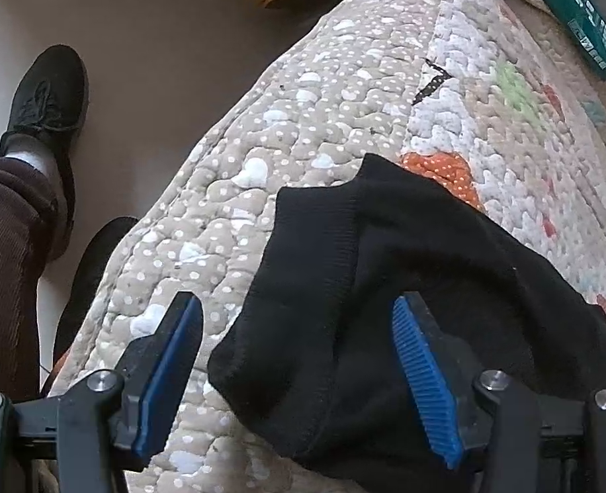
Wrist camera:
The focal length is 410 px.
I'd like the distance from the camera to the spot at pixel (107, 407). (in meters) About 0.069 m from the camera.
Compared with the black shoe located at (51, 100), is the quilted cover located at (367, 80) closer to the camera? Yes
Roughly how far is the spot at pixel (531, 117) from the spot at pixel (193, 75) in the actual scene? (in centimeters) Estimated: 45.2 cm.
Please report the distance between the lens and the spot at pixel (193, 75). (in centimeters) About 53.7 cm.
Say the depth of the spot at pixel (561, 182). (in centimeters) The spot at pixel (561, 182) sits about 35.6 cm away.
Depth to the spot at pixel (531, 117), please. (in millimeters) 338 mm.
